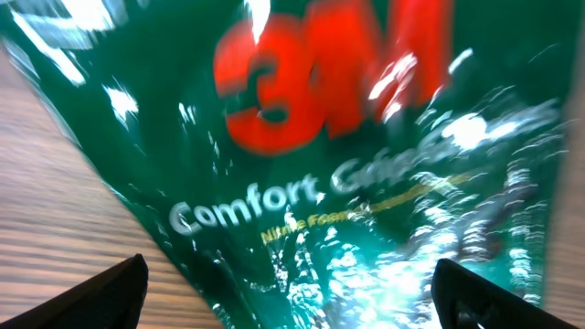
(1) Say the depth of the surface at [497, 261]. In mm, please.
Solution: Close to 127 mm.
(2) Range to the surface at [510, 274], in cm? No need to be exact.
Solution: I'd say 13 cm.
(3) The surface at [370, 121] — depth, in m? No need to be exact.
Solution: Looks like 0.09 m.
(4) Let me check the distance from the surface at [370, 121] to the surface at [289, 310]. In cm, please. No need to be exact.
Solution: 8 cm or so.
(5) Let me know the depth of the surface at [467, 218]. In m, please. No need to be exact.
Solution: It's 0.11 m away.
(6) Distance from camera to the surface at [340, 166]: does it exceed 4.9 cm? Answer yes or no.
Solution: Yes
